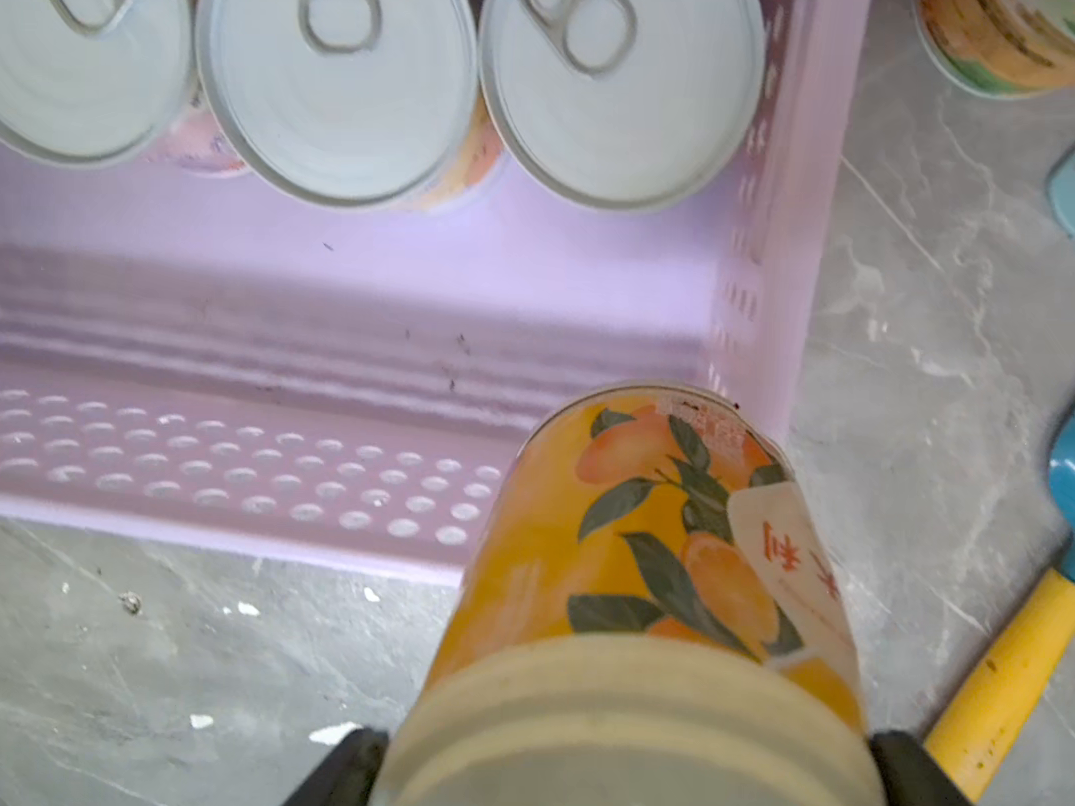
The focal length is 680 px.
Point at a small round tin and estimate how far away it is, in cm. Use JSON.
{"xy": [620, 0], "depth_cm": 17.8}
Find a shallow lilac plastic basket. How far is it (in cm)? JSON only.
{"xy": [140, 350], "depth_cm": 26.9}
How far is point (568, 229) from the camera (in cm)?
25.1
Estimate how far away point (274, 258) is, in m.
0.258
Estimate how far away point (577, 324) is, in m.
0.259
